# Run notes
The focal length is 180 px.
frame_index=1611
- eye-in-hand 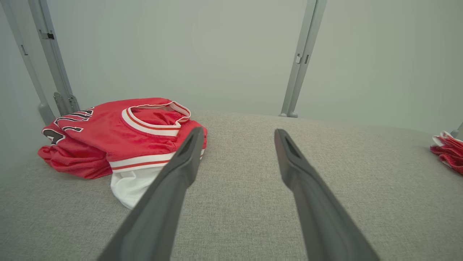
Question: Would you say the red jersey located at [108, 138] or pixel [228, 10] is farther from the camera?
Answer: Pixel [228, 10].

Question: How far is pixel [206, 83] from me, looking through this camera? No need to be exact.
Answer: 72cm.

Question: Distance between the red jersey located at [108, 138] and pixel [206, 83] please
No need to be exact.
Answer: 52cm.

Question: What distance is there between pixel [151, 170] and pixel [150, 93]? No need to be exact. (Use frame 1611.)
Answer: 58cm.

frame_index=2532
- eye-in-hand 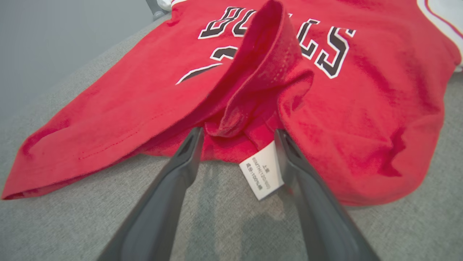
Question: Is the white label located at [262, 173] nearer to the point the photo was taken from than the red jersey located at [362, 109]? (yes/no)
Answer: Yes.

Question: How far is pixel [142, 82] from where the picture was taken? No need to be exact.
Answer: 17cm.

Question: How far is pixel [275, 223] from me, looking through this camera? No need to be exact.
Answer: 10cm.

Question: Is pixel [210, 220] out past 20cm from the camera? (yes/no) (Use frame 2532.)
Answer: No.

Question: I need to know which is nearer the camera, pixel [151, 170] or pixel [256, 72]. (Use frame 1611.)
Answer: Pixel [151, 170].

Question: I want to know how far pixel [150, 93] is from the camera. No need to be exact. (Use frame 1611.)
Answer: 74cm.

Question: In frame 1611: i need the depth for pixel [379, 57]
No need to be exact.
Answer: 67cm.

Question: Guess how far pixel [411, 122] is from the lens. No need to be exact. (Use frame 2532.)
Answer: 11cm.

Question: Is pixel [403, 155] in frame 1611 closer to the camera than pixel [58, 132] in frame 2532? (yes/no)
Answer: No.

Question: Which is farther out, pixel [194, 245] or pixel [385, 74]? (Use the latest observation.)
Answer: Pixel [385, 74].

